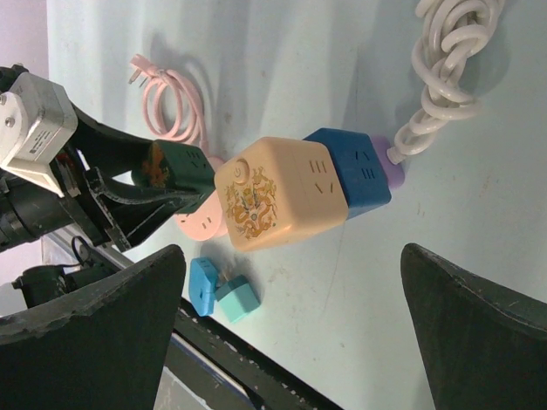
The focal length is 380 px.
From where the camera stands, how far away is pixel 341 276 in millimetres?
368

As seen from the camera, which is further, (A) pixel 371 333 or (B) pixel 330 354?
(B) pixel 330 354

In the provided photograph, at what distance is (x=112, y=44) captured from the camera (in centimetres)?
57.3

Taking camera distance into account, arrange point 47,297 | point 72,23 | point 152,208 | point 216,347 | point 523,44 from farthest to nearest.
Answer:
point 72,23
point 47,297
point 216,347
point 152,208
point 523,44

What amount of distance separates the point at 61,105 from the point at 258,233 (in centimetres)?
15.2

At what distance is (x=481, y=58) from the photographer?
262 millimetres

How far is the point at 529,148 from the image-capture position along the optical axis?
251 millimetres

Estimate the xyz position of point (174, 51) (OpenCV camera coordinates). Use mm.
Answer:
(-124, -195, 482)

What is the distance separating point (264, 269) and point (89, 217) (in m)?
0.201

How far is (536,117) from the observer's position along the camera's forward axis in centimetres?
24.5

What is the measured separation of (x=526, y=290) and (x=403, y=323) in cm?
10.6

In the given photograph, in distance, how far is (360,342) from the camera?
36.5cm

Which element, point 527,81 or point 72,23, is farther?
point 72,23

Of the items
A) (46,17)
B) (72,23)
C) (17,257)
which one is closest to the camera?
(72,23)

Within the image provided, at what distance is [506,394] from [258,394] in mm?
452

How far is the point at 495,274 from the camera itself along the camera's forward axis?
10.90 inches

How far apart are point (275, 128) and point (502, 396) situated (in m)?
0.346

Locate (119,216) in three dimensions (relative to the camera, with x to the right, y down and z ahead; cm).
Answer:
(-12.8, 1.0, 31.9)

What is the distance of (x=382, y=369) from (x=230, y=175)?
0.825 feet

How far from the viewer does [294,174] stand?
21.1cm

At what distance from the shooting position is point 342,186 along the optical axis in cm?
24.5

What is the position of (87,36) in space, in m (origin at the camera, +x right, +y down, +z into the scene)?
(-0.299, -0.273, 0.617)

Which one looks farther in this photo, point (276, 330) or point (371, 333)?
point (276, 330)
